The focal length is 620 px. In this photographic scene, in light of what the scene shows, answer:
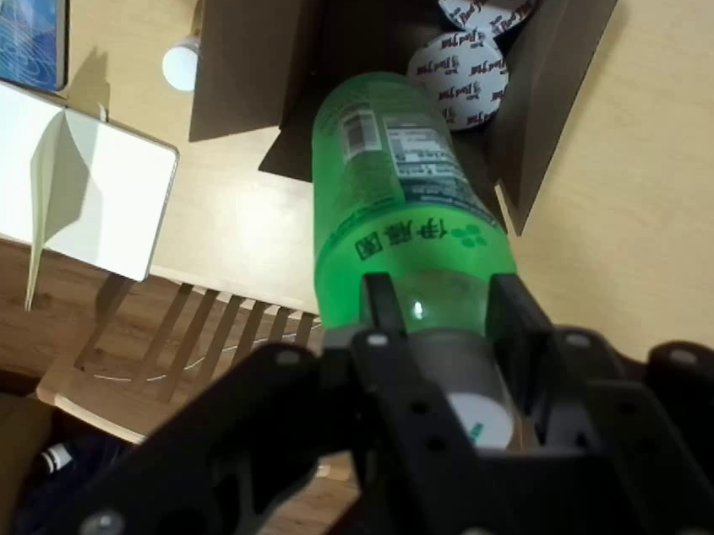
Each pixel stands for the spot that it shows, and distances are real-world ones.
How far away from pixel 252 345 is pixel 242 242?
0.302 meters

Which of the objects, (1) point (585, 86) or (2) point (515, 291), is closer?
(2) point (515, 291)

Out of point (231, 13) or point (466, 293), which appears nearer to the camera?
point (466, 293)

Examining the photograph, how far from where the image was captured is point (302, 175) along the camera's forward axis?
0.460m

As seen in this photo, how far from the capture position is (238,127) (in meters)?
0.497

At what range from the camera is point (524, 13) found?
0.566m

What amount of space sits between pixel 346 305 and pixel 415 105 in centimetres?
14.6

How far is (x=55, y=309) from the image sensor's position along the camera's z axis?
75.85 inches

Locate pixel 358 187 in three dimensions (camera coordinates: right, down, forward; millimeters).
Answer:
(0, -28, 218)

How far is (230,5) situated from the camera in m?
0.422

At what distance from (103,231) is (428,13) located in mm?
498

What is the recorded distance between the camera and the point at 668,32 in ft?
2.115

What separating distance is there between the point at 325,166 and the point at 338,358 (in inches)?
5.79

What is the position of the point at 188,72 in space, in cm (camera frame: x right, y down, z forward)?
(-17.0, -19.7, 61.6)

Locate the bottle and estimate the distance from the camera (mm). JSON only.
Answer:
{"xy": [399, 182], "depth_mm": 212}

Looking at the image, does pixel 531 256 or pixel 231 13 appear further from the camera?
pixel 531 256

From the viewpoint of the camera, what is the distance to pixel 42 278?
1858 mm

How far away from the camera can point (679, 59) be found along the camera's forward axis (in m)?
0.658
